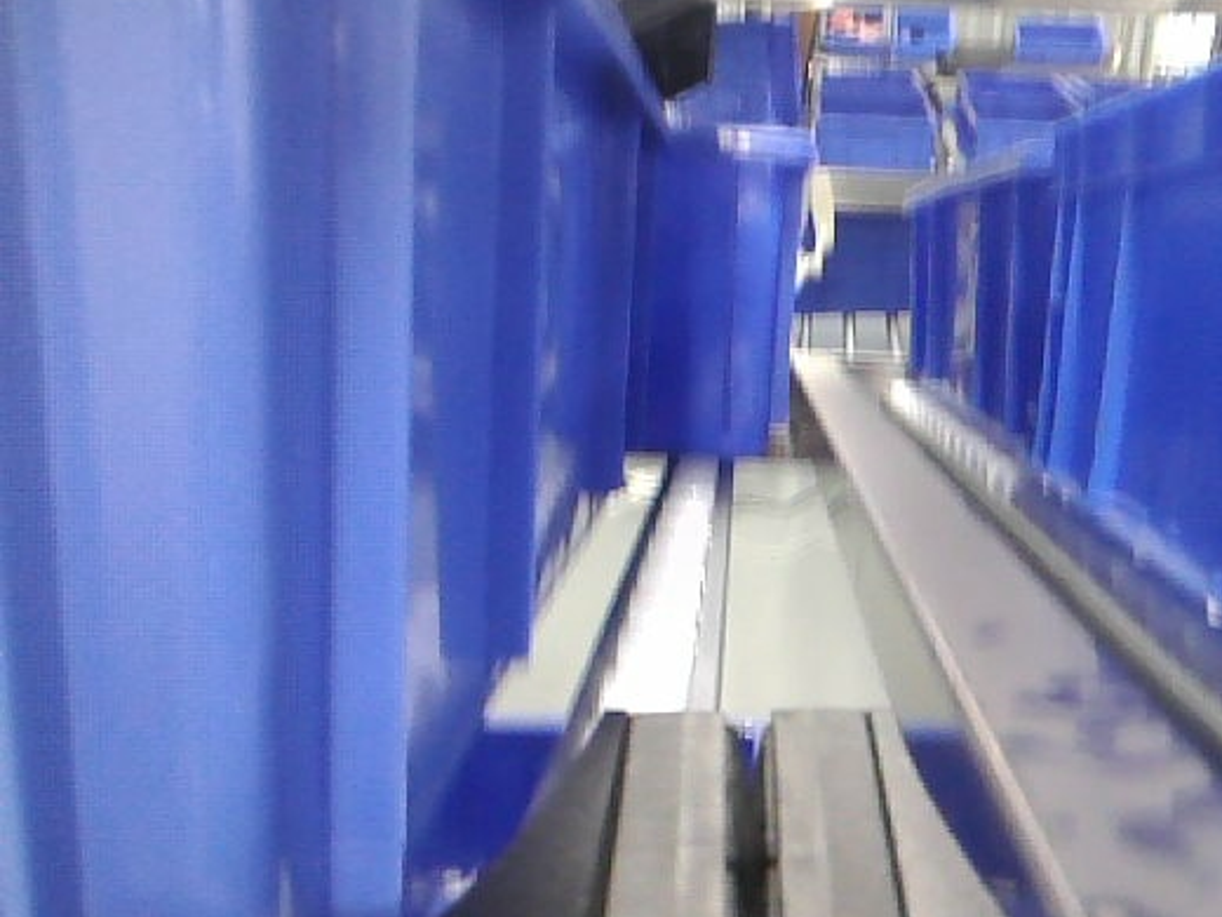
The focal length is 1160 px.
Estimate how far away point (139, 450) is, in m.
0.157
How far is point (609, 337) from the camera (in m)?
0.481
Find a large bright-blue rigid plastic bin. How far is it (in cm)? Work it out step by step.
Pixel: (722, 205)
Edge pixels: (703, 453), (733, 125)
Size in the image = √((733 - 703)² + (453 - 125)²) = 329 px
Physical size ≈ 18.2 cm
Depth = focal length × physical size / size in the image = 1160 × 18.2 / 329 = 64.2 cm
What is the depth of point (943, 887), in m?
0.081
